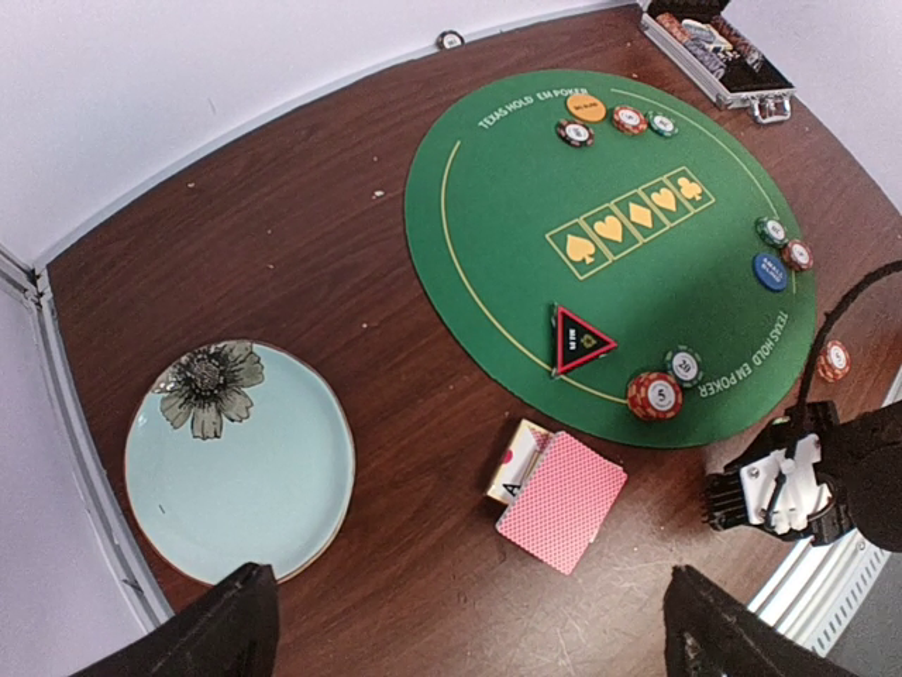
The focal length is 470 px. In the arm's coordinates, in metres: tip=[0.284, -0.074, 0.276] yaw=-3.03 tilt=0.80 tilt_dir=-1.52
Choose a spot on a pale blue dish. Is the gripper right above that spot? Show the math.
Pale blue dish: pixel (258, 494)
Where the gripper would land: (445, 549)
Offset right in the picture: about -0.146 m
Offset up in the picture: about 0.033 m
Picture right, in the arm's axes = (cos(yaw), sin(yaw)) = (cos(-3.03), sin(-3.03)) = (-0.994, -0.111)
Picture up, in the arm's axes = (-sin(yaw), cos(yaw)) = (0.111, -0.994)
Move = offset right * picture right + offset up * picture up = -0.146 * (-0.994, -0.111) + 0.033 * (0.111, -0.994) = (0.149, -0.017) m
Goal = tip + move = (0.284, -0.074) + (0.149, -0.017) = (0.433, -0.091) m
Length of the move = sqrt(0.149^2 + (-0.017)^2) = 0.150 m
Lined up (within 0.02 m)? 0.150 >= 0.02, so no
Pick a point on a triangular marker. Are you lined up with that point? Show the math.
Triangular marker: pixel (584, 344)
Where the gripper would land: (445, 549)
Offset right in the picture: about 0.114 m
Offset up in the picture: about 0.166 m
Picture right, in the arm's axes = (cos(yaw), sin(yaw)) = (cos(-3.03), sin(-3.03)) = (-0.994, -0.111)
Picture up, in the arm's axes = (-sin(yaw), cos(yaw)) = (0.111, -0.994)
Move = offset right * picture right + offset up * picture up = 0.114 * (-0.994, -0.111) + 0.166 * (0.111, -0.994) = (-0.095, -0.178) m
Goal = tip + move = (0.284, -0.074) + (-0.095, -0.178) = (0.189, -0.252) m
Length of the move = sqrt((-0.095)^2 + (-0.178)^2) = 0.202 m
Lined up (within 0.02 m)? 0.202 >= 0.02, so no
